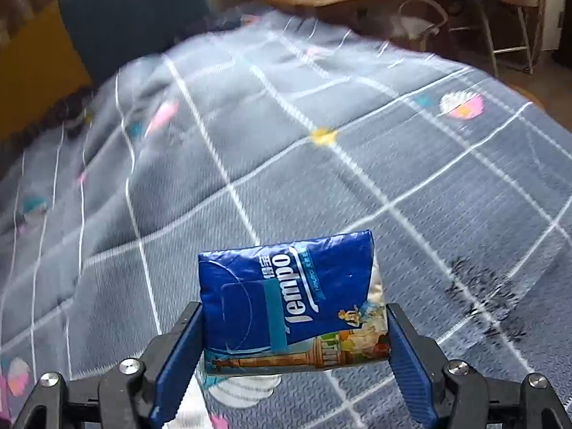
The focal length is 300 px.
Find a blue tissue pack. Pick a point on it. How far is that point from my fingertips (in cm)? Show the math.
Where the fingertips would meet: pixel (295, 309), depth ≈ 12.9 cm
Blue tissue pack: pixel (301, 305), depth ≈ 9.9 cm
Forward = object depth - fingertip depth = 9.9 - 12.9 = -3.0 cm
Right of the fingertips ≈ 0.2 cm
Down from the fingertips ≈ -1.0 cm
Total distance = √(forward² + right² + down²) = √((-3.0)² + 0.2² + (-1.0)²) = 3.2 cm
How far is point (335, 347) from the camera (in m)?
0.10
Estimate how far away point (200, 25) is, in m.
0.64
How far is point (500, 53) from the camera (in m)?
1.11
